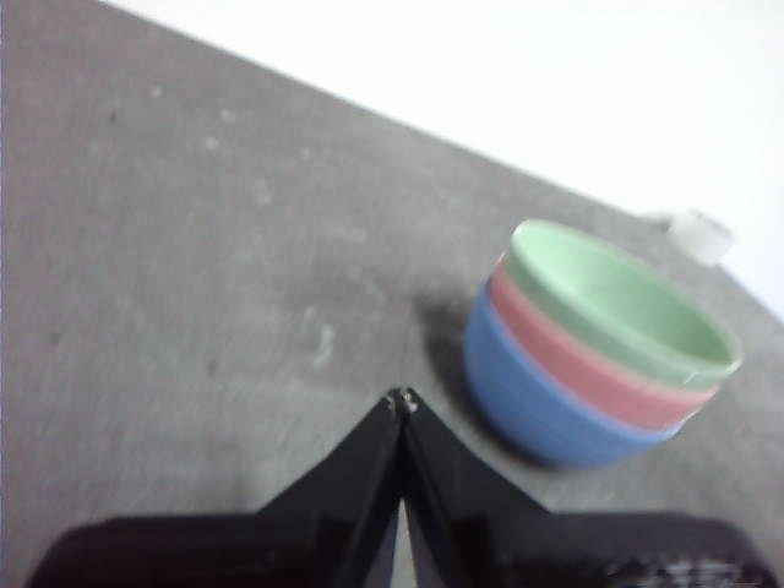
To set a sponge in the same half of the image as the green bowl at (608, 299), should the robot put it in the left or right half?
Right
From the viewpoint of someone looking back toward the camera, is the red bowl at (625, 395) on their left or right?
Left
